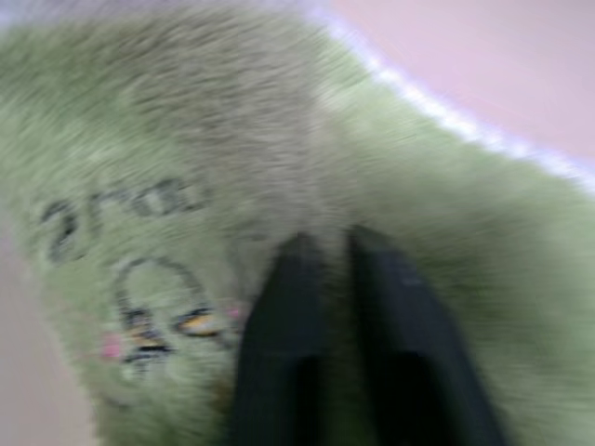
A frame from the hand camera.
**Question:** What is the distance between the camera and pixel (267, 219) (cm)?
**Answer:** Pixel (267, 219) sits 9.6 cm from the camera.

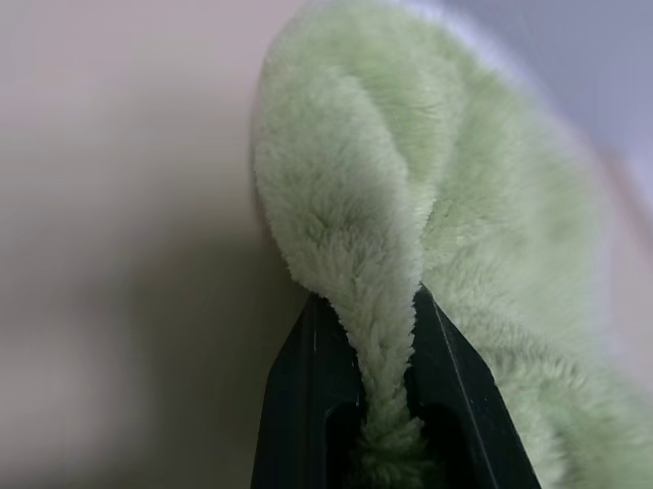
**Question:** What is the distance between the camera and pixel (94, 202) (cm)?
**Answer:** Pixel (94, 202) sits 8.6 cm from the camera.

